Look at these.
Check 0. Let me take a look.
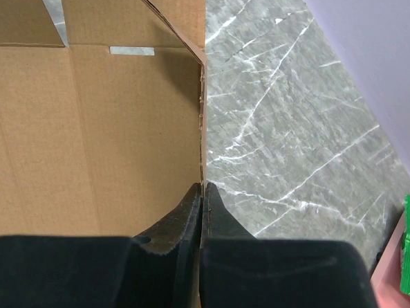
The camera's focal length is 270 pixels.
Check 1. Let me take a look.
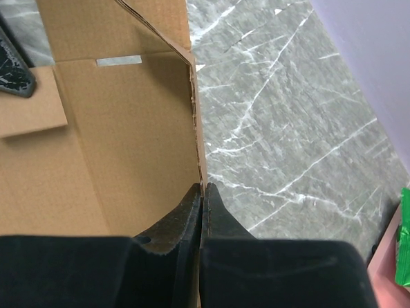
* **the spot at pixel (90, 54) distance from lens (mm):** 167
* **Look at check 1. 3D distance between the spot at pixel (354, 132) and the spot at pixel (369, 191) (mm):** 108
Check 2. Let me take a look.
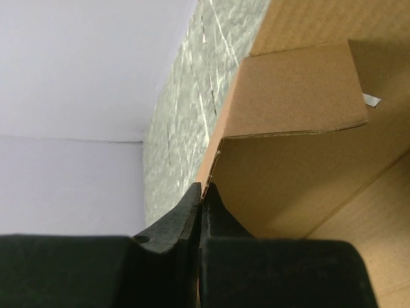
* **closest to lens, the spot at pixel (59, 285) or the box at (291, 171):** spot at pixel (59, 285)
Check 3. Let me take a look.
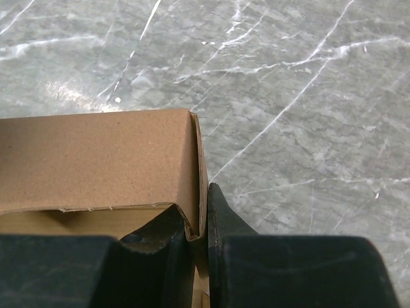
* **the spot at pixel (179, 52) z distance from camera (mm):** 322
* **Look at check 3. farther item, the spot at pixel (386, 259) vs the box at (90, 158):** spot at pixel (386, 259)
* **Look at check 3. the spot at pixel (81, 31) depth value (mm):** 315
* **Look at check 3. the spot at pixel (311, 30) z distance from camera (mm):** 337
